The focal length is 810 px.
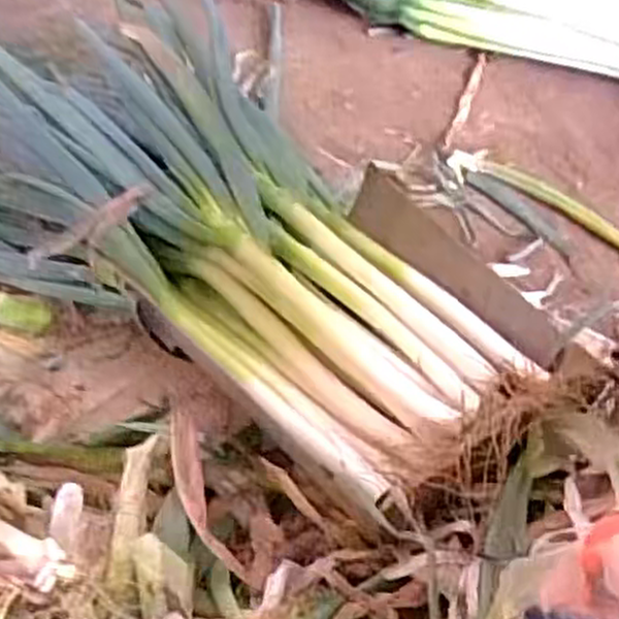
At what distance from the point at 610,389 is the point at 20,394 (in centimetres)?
58.4

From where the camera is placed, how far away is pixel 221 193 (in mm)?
829

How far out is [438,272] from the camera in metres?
0.837

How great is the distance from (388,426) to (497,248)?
0.351m

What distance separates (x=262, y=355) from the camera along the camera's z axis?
807 mm

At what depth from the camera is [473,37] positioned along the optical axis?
4.151 ft

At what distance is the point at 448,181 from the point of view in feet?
3.557

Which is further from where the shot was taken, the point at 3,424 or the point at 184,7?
the point at 184,7

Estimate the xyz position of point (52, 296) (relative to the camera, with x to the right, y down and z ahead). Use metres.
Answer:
(-0.284, -0.010, 0.920)

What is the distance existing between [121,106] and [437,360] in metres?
0.435

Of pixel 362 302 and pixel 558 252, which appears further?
pixel 558 252

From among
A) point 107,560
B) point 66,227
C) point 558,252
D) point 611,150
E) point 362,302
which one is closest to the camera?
point 107,560

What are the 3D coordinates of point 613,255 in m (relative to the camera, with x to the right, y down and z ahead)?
(0.359, -0.060, 0.978)

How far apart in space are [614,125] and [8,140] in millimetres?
800

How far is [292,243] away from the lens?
82.7cm

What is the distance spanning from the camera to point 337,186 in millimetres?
1065

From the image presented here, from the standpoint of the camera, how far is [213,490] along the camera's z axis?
0.709 meters

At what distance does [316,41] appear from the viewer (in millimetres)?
1333

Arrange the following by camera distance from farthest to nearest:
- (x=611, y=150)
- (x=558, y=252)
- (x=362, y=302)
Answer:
1. (x=611, y=150)
2. (x=558, y=252)
3. (x=362, y=302)

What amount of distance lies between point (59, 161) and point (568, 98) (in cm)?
70.9

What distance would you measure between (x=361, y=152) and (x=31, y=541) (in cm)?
73.4

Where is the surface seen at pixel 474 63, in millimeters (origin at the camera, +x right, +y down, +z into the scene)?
(244, -354, 1271)

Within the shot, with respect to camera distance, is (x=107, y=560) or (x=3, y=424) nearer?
(x=107, y=560)
